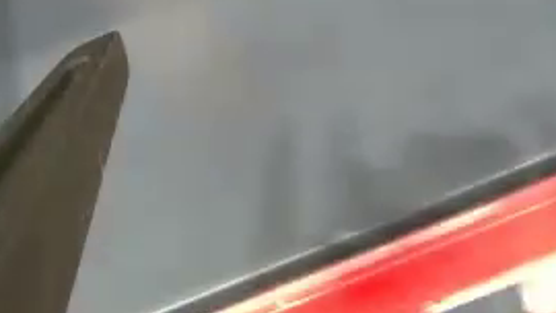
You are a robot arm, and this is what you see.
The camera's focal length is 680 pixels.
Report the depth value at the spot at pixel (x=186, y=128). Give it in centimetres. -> about 29.8 centimetres
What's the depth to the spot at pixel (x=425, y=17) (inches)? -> about 11.2 inches
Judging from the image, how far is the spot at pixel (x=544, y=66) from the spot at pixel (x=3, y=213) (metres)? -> about 0.224 metres
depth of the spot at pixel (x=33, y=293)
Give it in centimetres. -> about 9.3 centimetres
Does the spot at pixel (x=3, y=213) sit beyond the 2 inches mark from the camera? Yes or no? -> yes
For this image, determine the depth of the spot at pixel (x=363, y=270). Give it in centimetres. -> about 25.0 centimetres
